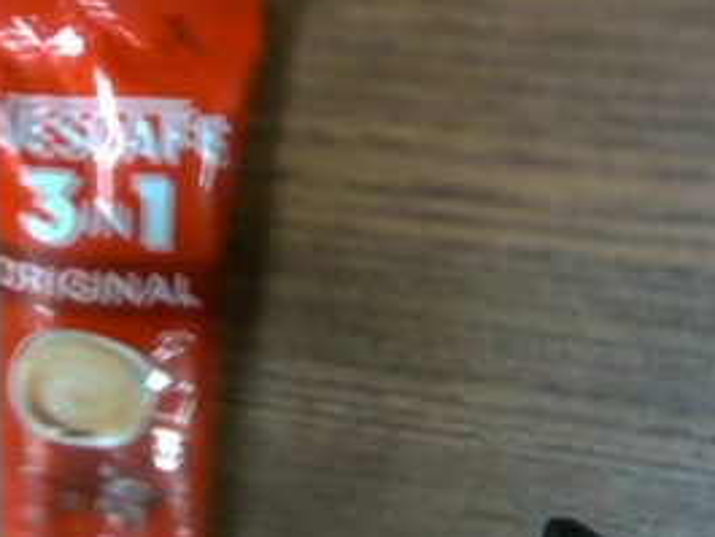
Depth reading at the spot at x=427, y=246?

Relative to the camera, the spot at x=427, y=246 sits at a depth of 11.5 cm.

Depth reading at the spot at x=184, y=141?

Relative to the camera, the spot at x=184, y=141 sits at a depth of 9.9 cm.

Depth reading at the spot at x=559, y=443?

Relative to the camera, the spot at x=559, y=443 sits at a depth of 12.5 cm.

